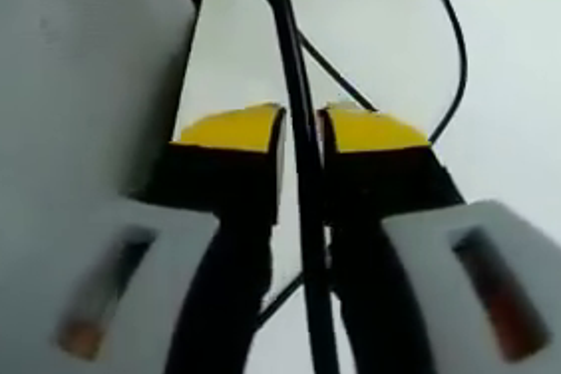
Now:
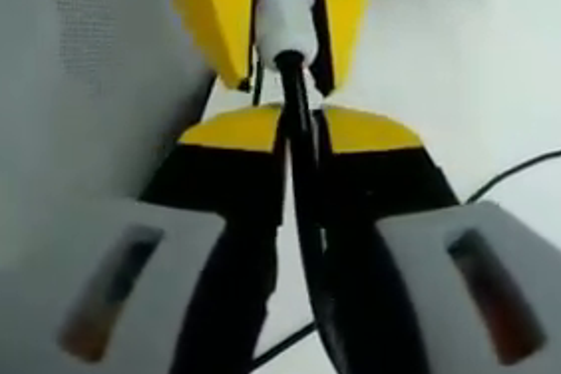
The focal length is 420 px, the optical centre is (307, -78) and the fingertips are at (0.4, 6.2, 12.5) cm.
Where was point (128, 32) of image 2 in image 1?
[105, 1]
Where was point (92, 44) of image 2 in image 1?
[73, 16]
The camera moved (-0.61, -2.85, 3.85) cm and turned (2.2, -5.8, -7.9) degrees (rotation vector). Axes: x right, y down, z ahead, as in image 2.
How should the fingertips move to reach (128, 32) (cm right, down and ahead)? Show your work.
Same point in image 1: (105, 1)
Lens distortion: too large to triangulate
Depth ≈ 29.5 cm
Right of the camera ≈ -13.8 cm
Down from the camera ≈ 8.5 cm
Offset = (right, down, depth) - fingertips = (-13.8, 8.5, 29.5) - (0.4, 6.2, 12.5) = (-14.2, 2.3, 17.0) cm
Is that point where the fingertips would close? no
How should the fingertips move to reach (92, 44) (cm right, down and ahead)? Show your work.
Same point in image 1: (73, 16)
Lens distortion: too large to triangulate
Depth ≈ 26.1 cm
Right of the camera ≈ -15.3 cm
Down from the camera ≈ 8.7 cm
Offset = (right, down, depth) - fingertips = (-15.3, 8.7, 26.1) - (0.4, 6.2, 12.5) = (-15.7, 2.5, 13.6) cm
Is that point where the fingertips would close? no
